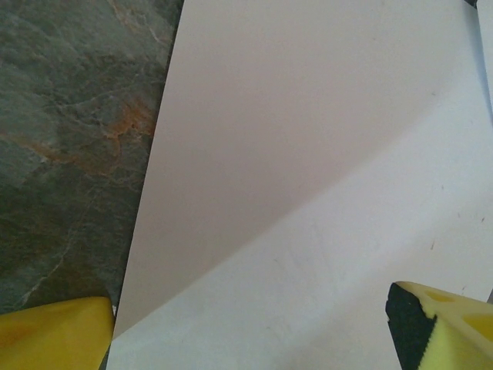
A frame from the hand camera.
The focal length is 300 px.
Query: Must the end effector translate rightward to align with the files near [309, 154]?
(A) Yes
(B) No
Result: A
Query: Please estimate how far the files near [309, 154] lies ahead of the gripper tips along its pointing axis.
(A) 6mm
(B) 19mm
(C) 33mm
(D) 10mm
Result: C
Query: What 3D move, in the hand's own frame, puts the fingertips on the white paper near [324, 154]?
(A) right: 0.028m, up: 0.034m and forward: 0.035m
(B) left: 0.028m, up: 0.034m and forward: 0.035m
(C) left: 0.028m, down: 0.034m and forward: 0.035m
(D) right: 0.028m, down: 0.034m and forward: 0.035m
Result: A
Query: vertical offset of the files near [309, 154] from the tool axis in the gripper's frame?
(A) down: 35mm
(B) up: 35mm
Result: B
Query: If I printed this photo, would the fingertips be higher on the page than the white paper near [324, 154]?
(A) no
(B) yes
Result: A
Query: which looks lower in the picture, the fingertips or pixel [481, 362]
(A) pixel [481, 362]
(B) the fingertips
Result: A
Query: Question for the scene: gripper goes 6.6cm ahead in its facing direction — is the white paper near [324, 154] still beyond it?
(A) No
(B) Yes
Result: A
